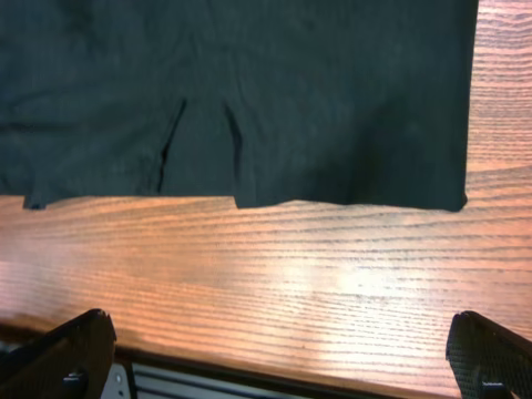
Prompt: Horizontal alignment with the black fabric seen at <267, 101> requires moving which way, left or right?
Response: left

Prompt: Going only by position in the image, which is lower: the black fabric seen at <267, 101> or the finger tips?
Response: the finger tips

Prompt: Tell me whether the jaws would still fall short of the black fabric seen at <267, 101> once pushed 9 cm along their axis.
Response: yes

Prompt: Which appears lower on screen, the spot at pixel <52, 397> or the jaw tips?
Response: the spot at pixel <52, 397>

